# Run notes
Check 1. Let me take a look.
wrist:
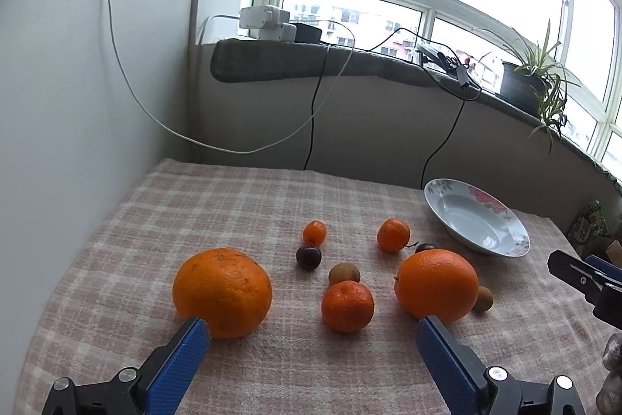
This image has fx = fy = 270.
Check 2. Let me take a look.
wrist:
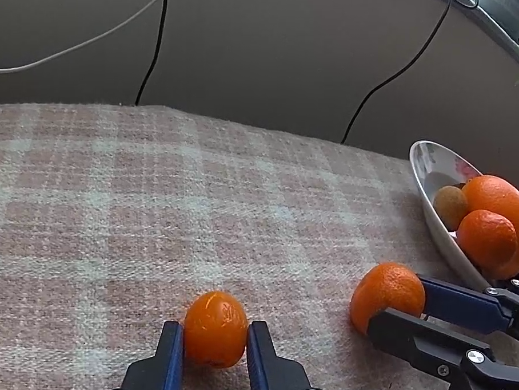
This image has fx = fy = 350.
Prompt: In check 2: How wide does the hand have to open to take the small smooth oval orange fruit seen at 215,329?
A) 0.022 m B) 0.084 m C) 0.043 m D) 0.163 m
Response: A) 0.022 m

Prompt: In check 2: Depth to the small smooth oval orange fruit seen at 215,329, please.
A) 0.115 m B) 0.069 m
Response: A) 0.115 m

